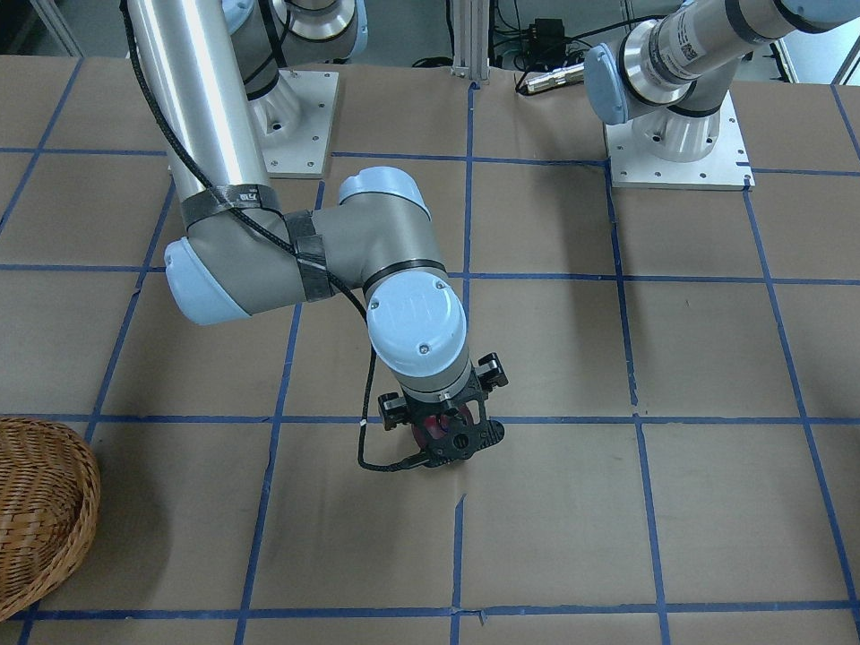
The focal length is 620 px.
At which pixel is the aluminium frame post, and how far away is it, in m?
(470, 50), 1.145 m
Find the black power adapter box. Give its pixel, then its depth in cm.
(543, 43), 223.9 cm
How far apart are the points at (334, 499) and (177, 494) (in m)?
0.195
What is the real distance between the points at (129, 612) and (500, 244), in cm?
68.5
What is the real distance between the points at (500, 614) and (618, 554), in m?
0.162
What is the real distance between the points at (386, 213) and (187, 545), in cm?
50.9
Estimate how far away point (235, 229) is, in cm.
50.9
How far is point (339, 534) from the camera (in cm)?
77.1
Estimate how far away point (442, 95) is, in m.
1.163
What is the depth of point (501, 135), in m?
1.126
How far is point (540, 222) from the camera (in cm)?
103.3
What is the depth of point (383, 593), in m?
0.741
